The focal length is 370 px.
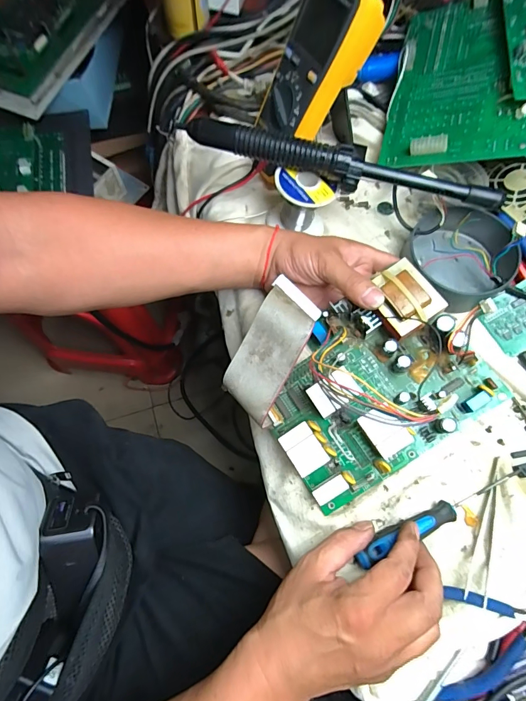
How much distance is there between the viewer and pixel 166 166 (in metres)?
0.51

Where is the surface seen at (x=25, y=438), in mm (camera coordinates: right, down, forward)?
(-265, 99, 401)

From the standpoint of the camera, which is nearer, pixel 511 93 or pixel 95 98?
pixel 511 93

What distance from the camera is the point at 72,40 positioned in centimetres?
63.8

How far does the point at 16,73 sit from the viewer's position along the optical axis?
24.23 inches

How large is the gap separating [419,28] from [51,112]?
0.60 meters

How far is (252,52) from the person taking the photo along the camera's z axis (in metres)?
0.49

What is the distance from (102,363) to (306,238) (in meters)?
0.73

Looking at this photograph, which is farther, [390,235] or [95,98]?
[95,98]

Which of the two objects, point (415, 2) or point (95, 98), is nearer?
point (415, 2)

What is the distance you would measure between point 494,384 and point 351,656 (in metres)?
0.24

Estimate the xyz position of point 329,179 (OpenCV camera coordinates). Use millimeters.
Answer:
(66, -169, 373)

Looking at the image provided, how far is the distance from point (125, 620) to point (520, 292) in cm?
51.2

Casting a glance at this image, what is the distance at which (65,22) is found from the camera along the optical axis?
629 mm

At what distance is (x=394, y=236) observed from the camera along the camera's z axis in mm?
432

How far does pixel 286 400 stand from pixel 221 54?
18.16 inches

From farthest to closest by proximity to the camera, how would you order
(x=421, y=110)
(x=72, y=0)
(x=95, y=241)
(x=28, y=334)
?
(x=28, y=334)
(x=72, y=0)
(x=421, y=110)
(x=95, y=241)

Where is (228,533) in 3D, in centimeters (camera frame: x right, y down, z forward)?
(-4.2, 22.5, 44.4)

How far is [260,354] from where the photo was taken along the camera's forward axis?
0.33m

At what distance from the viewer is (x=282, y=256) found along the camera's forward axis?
35.7 cm

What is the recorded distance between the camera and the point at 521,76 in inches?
14.72

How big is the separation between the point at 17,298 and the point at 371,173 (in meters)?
0.33

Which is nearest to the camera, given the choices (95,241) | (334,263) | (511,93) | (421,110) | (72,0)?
(95,241)
